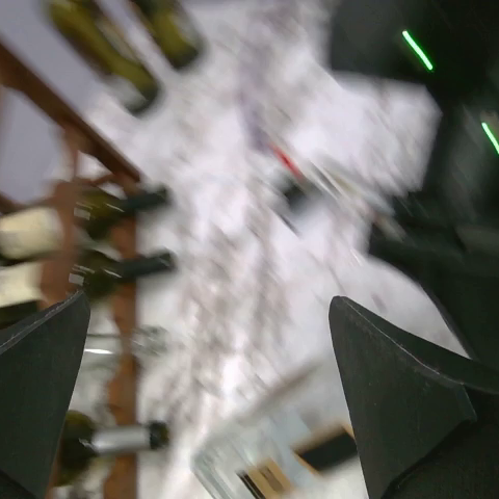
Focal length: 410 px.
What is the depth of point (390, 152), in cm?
44.9
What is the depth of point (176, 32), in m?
0.605
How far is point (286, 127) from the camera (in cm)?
52.5
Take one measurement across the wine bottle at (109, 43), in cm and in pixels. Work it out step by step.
Real span ~ 6.7 cm
Edge pixels: (87, 62), (122, 32)
Apparent span = sqrt((122 - 87)**2 + (62 - 32)**2) = 46 px
